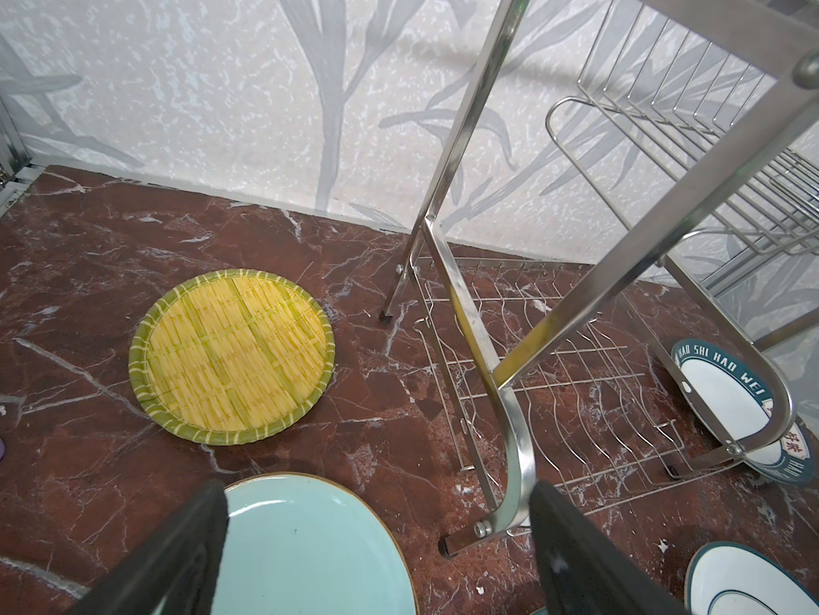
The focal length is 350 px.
How far off is the yellow ribbed plate seen at x=232, y=355 from the hand's fingertips, in cm?
Answer: 28.2 centimeters
How far should the hand move laterally to line up with the teal plate seen at x=310, y=549, in cm?
Answer: Left by 5.3 centimeters
Give the along-axis distance from the fingertip plane to the teal plate seen at x=310, y=549. Use cm.
Answer: 9.6 centimeters
